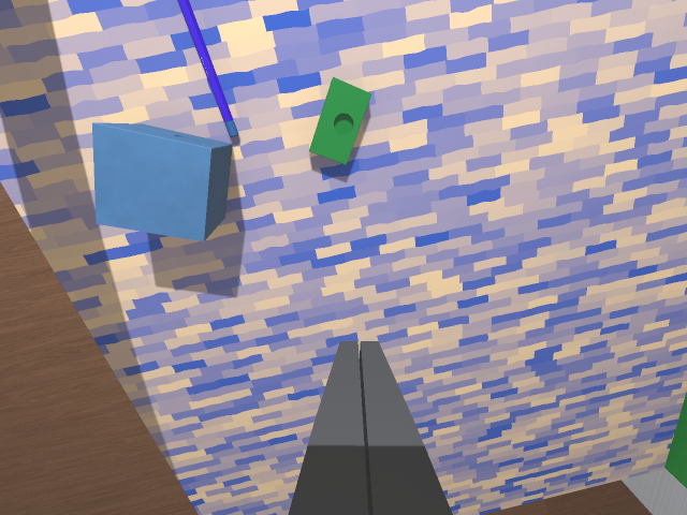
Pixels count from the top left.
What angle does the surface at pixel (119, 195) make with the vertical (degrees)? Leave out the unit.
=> 90
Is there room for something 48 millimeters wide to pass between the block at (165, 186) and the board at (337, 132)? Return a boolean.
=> true
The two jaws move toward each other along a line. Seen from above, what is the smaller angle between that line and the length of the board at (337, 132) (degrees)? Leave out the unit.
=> 71
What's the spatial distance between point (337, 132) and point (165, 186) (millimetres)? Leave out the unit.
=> 164
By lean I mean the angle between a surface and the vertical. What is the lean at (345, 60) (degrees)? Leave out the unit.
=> 90
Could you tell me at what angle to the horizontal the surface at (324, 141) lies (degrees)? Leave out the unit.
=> 0
